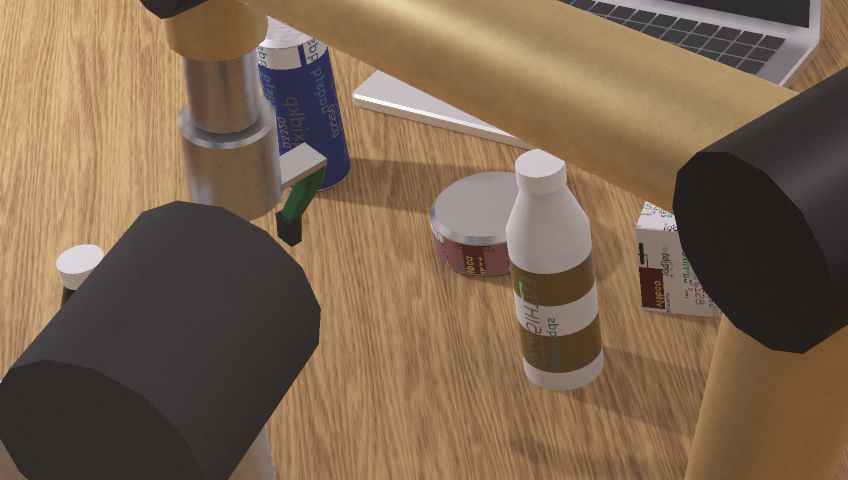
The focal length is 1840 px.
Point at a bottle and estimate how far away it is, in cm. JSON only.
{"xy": [553, 277], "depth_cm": 111.8}
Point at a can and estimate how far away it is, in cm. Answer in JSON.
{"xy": [303, 97], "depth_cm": 133.4}
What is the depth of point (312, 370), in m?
1.222
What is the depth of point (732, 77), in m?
0.656
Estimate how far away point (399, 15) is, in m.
0.789
